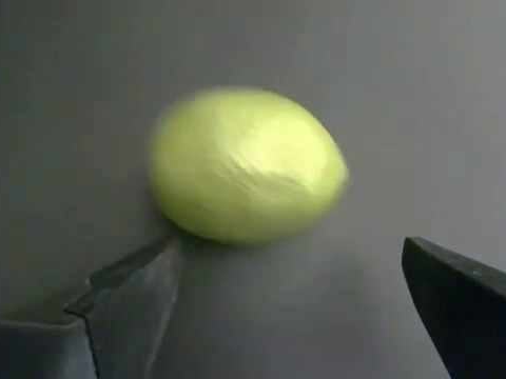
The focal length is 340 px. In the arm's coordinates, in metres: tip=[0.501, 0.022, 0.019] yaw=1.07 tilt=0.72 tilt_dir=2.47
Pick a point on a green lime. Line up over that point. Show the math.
Green lime: at (246, 163)
Going straight down, the gripper lands at: (285, 258)
Gap right in the picture ≈ -0.020 m
Gap up in the picture ≈ 0.018 m
Picture right, in the arm's axes = (cos(yaw), sin(yaw)) = (cos(1.07), sin(1.07)) = (0.480, 0.877)
Picture up, in the arm's axes = (-sin(yaw), cos(yaw)) = (-0.877, 0.480)
Move = gap right × picture right + gap up × picture up = -0.020 × (0.480, 0.877) + 0.018 × (-0.877, 0.480) = (-0.025, -0.009) m
Goal = tip + move = (0.501, 0.022) + (-0.025, -0.009) = (0.476, 0.013) m
Length of the move = √((-0.025)² + (-0.009)²) = 0.027 m
Lined up before moving (within 0.02 m)? 0.027 ≥ 0.02, so no
